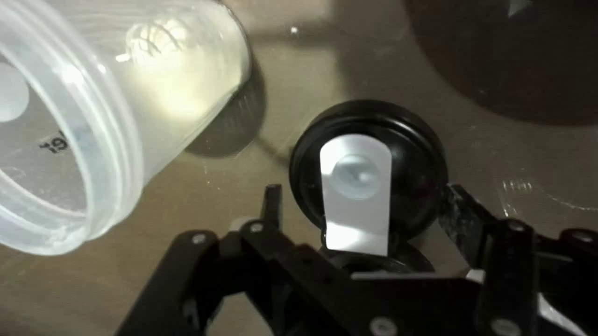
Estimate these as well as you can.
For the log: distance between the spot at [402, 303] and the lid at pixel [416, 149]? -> 11.5 cm.
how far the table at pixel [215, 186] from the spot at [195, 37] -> 13.6 cm.
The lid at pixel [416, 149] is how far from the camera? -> 18.5 cm.
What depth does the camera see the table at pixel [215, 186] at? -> 27.3 cm.
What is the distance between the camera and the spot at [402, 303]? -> 8.6 cm.
